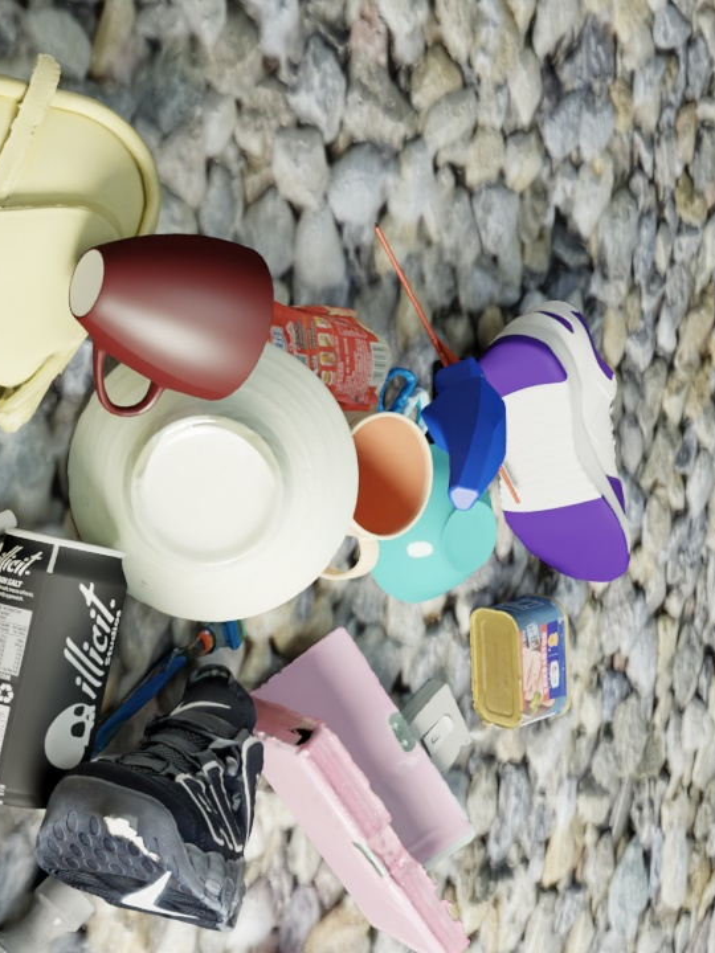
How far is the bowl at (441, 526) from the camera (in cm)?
89.3
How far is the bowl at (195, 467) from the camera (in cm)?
70.7
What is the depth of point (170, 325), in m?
0.61
